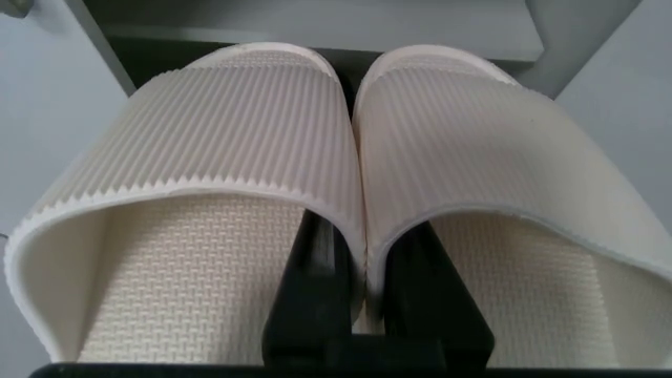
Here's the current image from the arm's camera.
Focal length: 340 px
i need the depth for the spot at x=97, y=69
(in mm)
It's about 209 mm away.
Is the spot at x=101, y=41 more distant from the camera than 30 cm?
no
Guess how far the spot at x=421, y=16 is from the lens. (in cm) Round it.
It's 26 cm away.
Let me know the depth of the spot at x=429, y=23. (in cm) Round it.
Approximately 25 cm.
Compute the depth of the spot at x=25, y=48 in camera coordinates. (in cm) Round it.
It's 20 cm away.
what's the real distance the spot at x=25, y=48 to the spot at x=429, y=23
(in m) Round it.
Roughly 0.26 m.
